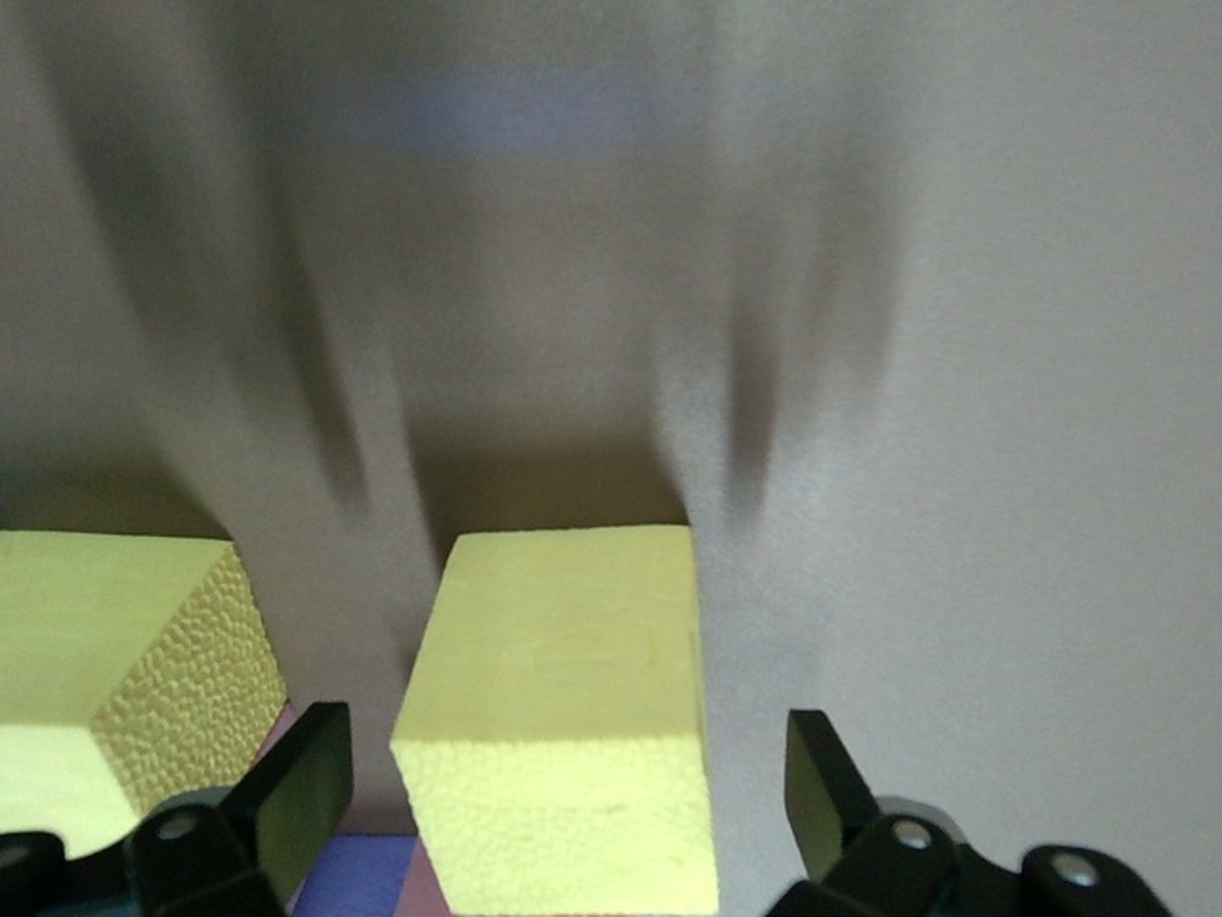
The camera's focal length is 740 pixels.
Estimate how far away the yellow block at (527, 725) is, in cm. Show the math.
Physical size ≈ 5.5 cm
Opposite edges: (393, 732), (704, 718)
Size in pixels = √((704 − 393)² + (732 − 718)²) = 311 px
Distance from the camera = focal length × physical size ÷ size in pixels = 740 × 5.5 ÷ 311 = 13.1 cm
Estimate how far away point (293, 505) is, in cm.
18.1
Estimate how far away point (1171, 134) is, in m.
0.128
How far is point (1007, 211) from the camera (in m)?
0.136
